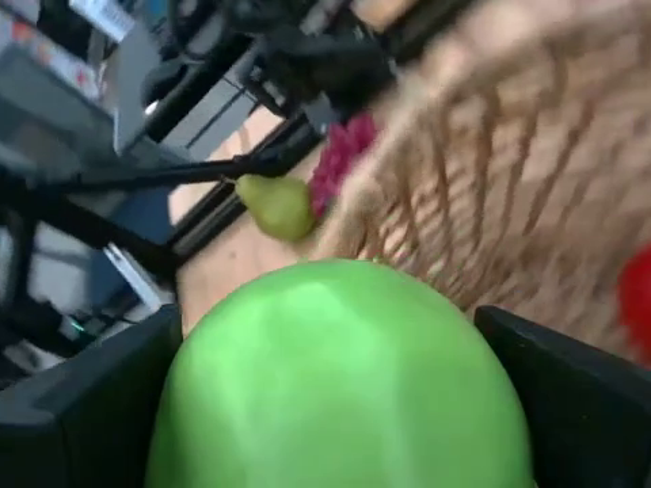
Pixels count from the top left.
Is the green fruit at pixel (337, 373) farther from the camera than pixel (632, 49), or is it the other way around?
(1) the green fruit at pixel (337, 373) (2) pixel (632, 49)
(2)
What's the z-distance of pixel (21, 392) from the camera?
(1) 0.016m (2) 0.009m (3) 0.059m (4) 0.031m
(3)
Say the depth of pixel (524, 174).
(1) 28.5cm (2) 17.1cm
(1)
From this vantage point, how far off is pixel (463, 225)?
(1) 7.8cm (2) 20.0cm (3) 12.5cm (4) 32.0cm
(4)
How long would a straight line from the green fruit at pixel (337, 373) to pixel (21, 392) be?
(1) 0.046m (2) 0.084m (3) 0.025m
(1)
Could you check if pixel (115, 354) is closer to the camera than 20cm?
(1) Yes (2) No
(1)
